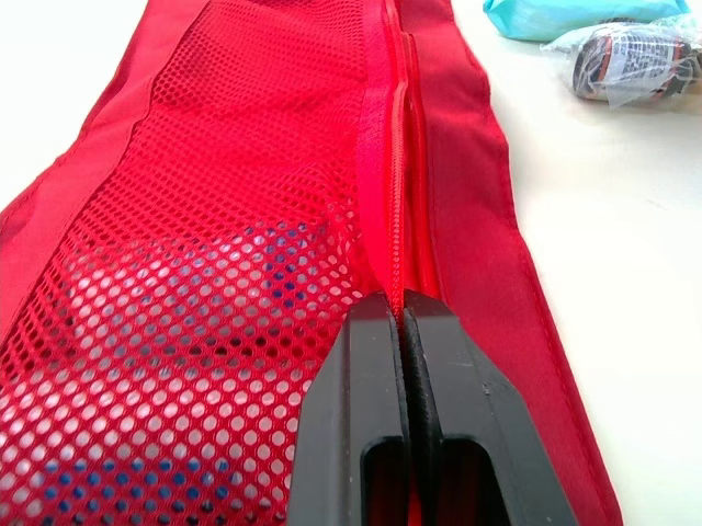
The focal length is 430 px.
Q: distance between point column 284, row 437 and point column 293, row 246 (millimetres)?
53 millimeters

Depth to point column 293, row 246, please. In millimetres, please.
125 millimeters

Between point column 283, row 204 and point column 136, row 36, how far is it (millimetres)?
163 millimeters

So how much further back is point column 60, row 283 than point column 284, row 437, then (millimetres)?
30 millimeters

